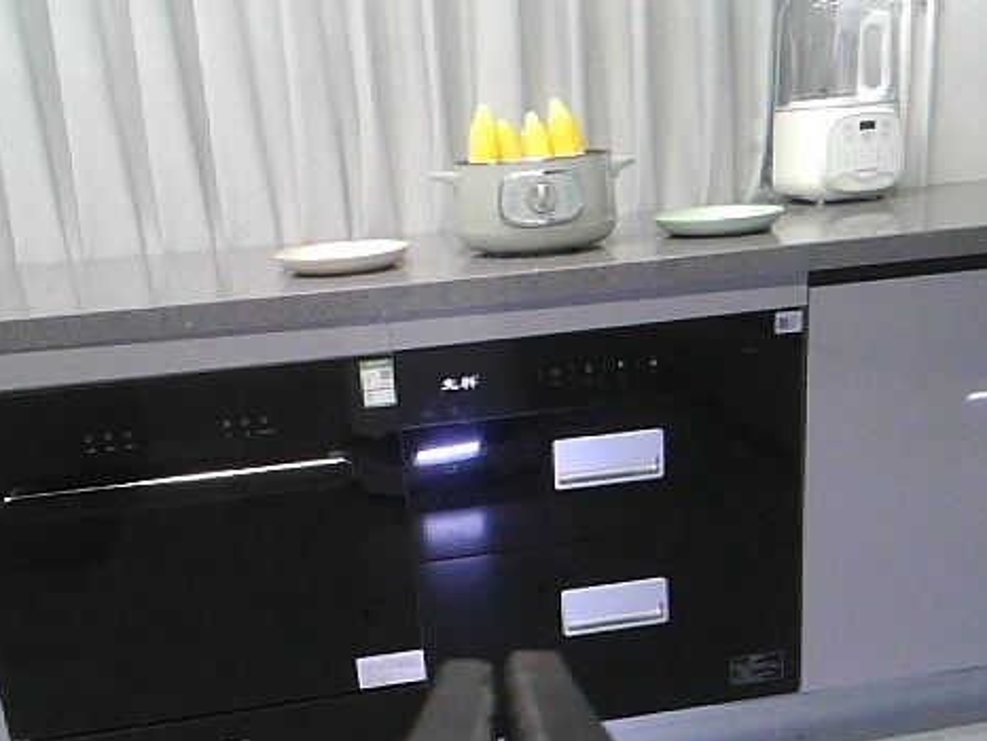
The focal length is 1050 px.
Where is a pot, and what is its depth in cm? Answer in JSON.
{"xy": [524, 206], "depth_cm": 146.2}
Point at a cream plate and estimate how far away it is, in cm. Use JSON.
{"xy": [339, 255], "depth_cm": 158.6}
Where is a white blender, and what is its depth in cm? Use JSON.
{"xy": [839, 117], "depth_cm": 180.4}
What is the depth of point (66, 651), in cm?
144.8
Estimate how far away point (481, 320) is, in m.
1.403
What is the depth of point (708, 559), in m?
1.577
